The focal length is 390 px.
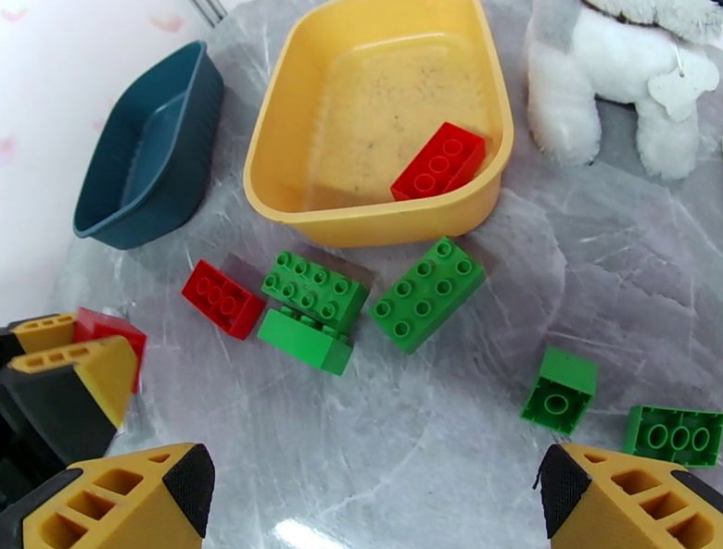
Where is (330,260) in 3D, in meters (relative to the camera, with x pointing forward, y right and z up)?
(0.266, -0.021, 0.009)

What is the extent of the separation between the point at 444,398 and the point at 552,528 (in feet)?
0.433

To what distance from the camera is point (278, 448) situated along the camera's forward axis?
0.755 ft

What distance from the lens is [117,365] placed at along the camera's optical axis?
0.479ft

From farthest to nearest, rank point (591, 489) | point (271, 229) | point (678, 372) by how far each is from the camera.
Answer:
point (271, 229) → point (678, 372) → point (591, 489)

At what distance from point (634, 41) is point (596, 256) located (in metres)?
0.134

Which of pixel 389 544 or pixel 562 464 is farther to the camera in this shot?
pixel 389 544

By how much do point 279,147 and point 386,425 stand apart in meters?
0.197

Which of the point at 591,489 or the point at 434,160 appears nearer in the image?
the point at 591,489

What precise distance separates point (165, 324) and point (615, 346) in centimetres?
33.2

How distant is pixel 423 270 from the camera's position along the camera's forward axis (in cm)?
22.0

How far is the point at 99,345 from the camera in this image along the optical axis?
5.65 inches

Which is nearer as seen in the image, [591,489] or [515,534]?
[591,489]

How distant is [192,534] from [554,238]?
235 millimetres

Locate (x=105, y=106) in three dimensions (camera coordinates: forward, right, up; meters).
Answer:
(0.466, -0.408, 0.265)

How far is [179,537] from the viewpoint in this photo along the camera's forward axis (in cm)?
6.5

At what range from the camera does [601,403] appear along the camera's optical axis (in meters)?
0.177

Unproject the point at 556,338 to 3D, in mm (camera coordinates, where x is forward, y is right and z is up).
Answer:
(199, 110, -36)

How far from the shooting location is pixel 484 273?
0.226m

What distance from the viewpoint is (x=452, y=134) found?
0.243 m

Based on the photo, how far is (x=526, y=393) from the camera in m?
0.195

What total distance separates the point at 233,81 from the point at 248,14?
19.1cm

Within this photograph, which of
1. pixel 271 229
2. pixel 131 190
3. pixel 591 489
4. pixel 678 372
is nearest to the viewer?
pixel 591 489
